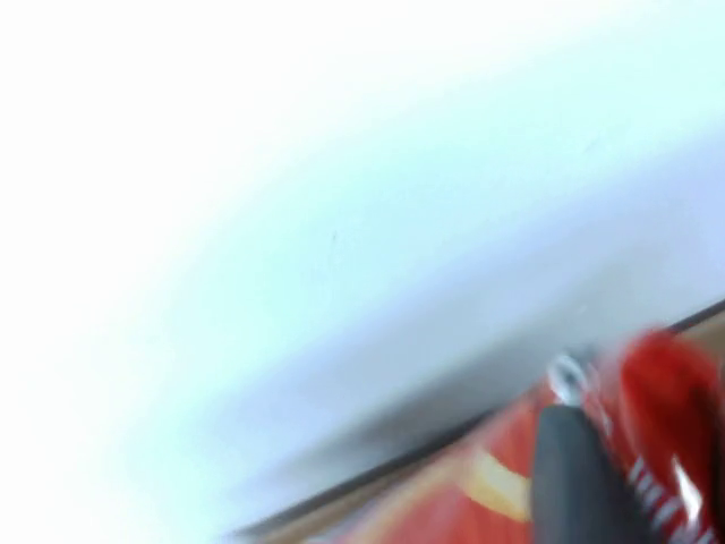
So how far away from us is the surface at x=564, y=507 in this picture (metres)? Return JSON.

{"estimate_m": 0.079}

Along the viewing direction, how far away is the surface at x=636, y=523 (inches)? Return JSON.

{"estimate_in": 3.0}

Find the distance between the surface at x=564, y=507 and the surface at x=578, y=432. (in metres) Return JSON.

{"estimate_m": 0.021}

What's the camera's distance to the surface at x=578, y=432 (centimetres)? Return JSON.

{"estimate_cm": 9.8}

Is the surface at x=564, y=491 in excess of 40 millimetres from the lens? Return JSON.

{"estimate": true}

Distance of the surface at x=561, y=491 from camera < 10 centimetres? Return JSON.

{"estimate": true}

